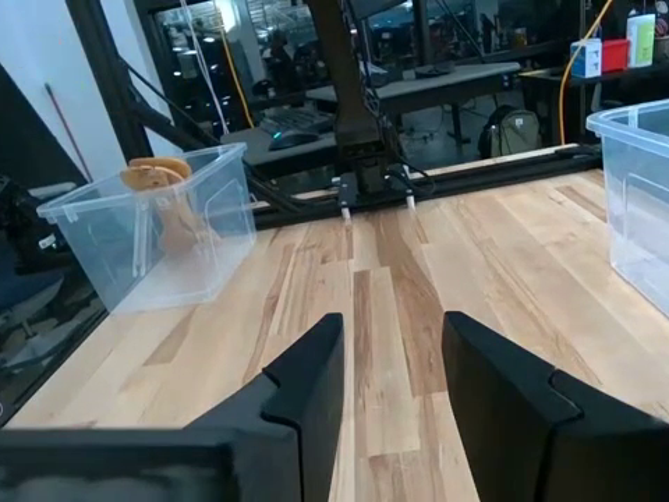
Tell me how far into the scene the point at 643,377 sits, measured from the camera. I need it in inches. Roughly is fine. 12 in.
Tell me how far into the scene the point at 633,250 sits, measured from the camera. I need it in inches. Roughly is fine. 15 in.
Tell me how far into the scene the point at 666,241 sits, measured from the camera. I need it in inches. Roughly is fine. 13 in.
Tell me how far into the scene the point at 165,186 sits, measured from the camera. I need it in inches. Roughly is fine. 19 in.
